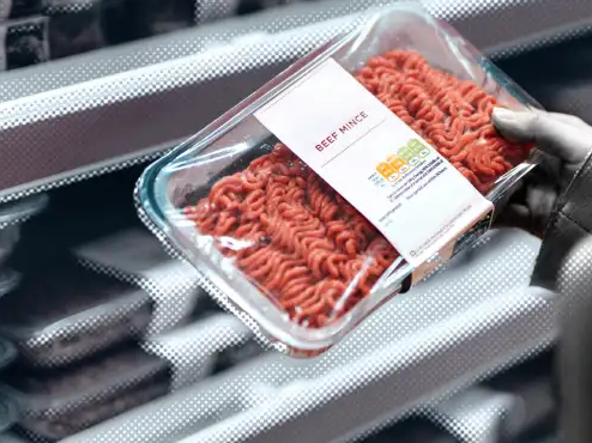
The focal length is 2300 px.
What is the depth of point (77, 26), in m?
1.508
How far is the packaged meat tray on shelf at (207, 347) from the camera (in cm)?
166.7
